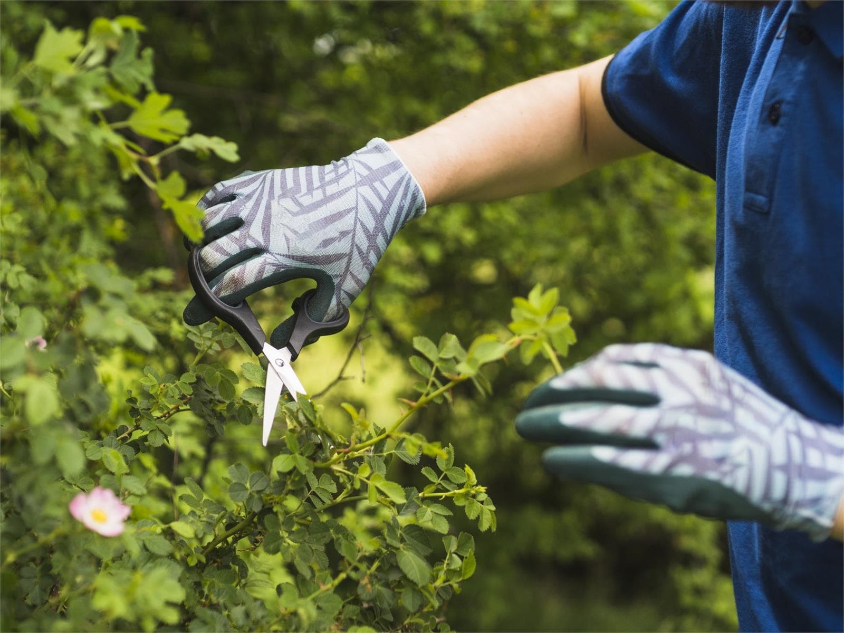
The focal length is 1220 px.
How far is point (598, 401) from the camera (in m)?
0.816
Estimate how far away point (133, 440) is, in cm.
94.2
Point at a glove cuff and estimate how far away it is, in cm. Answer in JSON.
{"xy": [390, 183], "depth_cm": 105.4}
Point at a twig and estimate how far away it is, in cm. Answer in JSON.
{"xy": [352, 349], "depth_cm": 109.0}
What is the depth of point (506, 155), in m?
1.144
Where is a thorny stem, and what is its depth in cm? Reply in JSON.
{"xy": [395, 424], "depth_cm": 87.0}
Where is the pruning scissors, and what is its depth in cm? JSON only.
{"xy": [258, 337], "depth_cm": 100.1}
